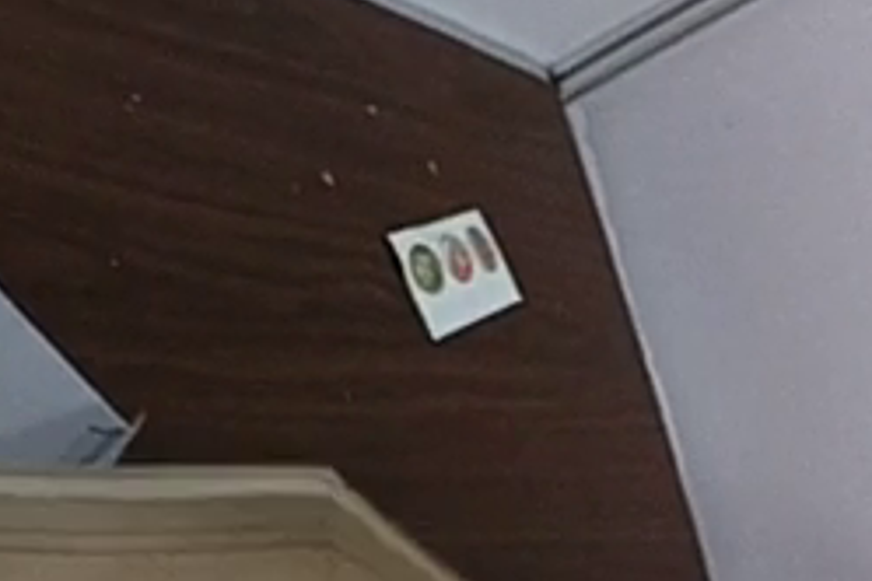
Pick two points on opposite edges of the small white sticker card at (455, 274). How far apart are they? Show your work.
Physical size ~ 6.8 cm
Opposite edges: (431, 221), (477, 319)
Size in pixels = sqrt((477 - 431)**2 + (319 - 221)**2) = 108 px
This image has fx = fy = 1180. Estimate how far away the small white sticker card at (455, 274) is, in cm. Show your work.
Depth = focal length * physical size / size in pixels = 1180 * 6.8 / 108 = 74.3 cm
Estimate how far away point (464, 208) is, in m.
0.776
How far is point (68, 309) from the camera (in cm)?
48.8
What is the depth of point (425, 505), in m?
0.626
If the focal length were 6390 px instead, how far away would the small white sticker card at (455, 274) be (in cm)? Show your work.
Depth = focal length * physical size / size in pixels = 6390 * 6.8 / 108 = 402.3 cm
